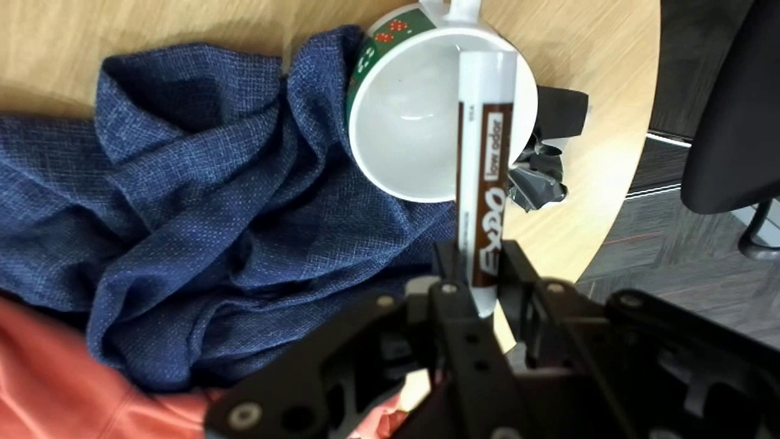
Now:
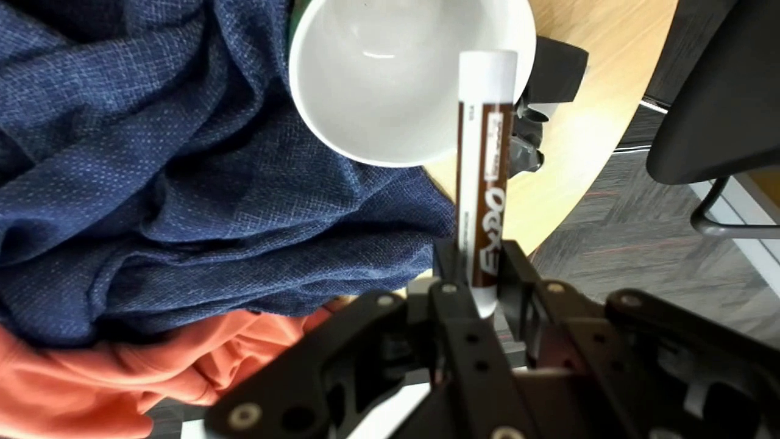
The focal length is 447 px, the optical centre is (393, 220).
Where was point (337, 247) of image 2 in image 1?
[391, 287]
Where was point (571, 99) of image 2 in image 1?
[579, 132]
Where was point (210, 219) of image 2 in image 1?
[288, 262]
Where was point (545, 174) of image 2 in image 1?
[572, 206]
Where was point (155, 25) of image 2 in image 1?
[244, 114]
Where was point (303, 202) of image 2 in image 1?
[362, 242]
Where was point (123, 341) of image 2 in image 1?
[213, 386]
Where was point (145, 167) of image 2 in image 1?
[237, 224]
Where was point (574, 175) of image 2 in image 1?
[600, 205]
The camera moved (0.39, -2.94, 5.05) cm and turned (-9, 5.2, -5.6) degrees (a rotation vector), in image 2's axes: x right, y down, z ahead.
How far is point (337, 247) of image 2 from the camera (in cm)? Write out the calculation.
Same point in image 1: (391, 287)
Lens distortion: small
Without the rotation = (391, 287) rotated by (9, -5.2, 5.6) degrees = (347, 214)
Shift in y = 214 - 247 = -33 px
Pixels from centre = 214 - 220 = -6 px
Depth = (focal length · move down - pixels from centre · move ahead) / shift = (447 · (-2.94) - (-6) · 5.05) / (-33) = (-1314.18 - (-30.3)) / (-33) = -1283.88 / (-33) = 38.9 cm
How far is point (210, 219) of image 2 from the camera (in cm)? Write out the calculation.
Same point in image 1: (288, 262)
Lens distortion: small
Without the rotation = (288, 262) rotated by (9, -5.2, 5.6) degrees = (244, 179)
Shift in y = 179 - 219 = -40 px
Pixels from centre = 179 - 220 = -41 px
Depth = (focal length · move down - pixels from centre · move ahead) / shift = (447 · (-2.94) - (-41) · 5.05) / (-40) = (-1314.18 - (-207.05)) / (-40) = -1107.13 / (-40) = 27.7 cm
